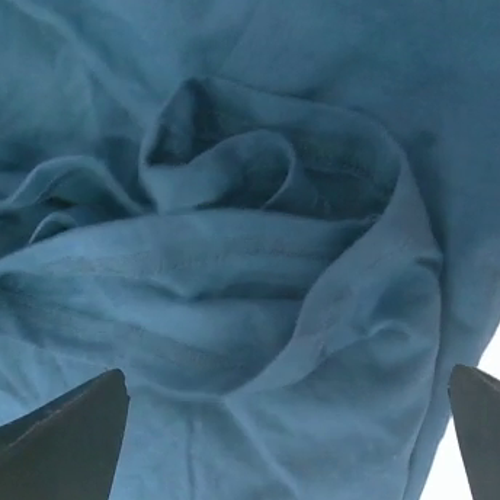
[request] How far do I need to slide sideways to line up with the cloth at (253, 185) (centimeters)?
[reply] 1.2 cm left, more or less.
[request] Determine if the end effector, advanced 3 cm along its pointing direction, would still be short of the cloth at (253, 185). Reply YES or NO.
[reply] YES.
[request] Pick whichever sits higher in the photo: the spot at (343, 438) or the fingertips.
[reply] The fingertips are higher in the photo.
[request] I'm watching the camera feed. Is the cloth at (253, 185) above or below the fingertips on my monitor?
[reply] The cloth at (253, 185) appears above the fingertips in the shot.
